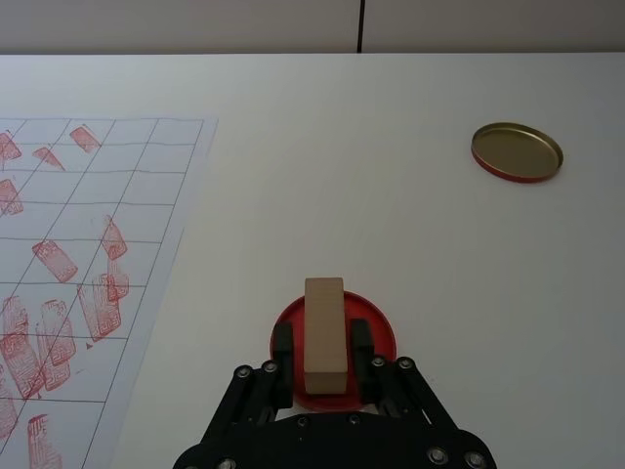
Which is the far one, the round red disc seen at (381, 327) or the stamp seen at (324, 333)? The round red disc.
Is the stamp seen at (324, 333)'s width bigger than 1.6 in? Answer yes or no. No.
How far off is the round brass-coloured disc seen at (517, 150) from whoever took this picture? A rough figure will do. Approximately 30 cm.
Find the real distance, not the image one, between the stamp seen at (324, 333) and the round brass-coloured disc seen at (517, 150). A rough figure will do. Approximately 23 cm.
